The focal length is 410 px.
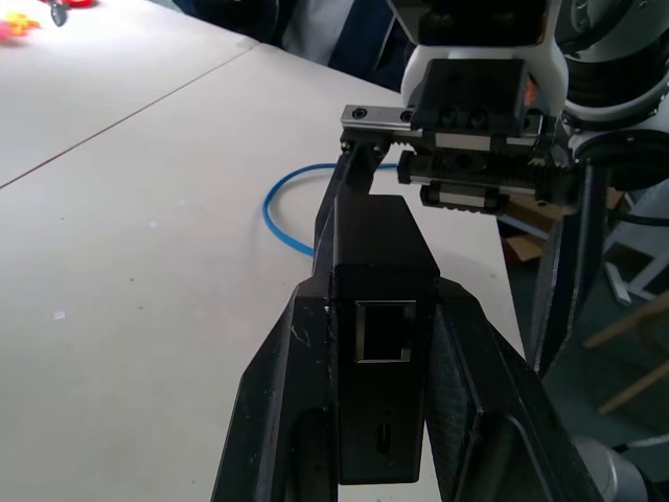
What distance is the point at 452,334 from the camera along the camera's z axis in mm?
70

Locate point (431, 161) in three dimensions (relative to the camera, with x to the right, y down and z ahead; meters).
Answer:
(0.038, -0.035, 0.160)

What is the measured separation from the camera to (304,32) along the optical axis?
80.9 cm

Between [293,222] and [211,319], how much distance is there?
0.404 ft

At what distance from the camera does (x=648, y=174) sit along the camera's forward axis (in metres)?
0.255

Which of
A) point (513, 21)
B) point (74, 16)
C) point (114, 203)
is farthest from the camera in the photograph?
point (74, 16)

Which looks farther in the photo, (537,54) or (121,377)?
(121,377)

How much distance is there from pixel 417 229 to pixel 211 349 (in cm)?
17.7

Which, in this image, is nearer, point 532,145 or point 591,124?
point 532,145

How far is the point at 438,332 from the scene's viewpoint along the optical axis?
0.075 m

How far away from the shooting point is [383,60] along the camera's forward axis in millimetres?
799

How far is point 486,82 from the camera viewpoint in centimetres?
12.9

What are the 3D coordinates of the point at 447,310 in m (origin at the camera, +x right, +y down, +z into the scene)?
(0.021, 0.011, 0.075)

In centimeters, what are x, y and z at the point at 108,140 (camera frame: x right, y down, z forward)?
(-19.9, -9.9, 36.1)

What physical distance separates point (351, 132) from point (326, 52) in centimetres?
74.2

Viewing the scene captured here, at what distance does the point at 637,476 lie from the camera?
0.347 m

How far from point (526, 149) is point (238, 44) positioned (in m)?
0.653

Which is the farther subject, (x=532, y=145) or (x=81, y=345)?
(x=81, y=345)

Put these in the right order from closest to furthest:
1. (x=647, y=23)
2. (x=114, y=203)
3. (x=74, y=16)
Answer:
(x=647, y=23)
(x=114, y=203)
(x=74, y=16)

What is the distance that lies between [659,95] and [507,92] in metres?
0.164

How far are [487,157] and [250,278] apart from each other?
0.185 m

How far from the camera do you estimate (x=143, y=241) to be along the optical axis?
0.931 feet

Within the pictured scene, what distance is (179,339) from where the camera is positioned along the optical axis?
0.772 feet
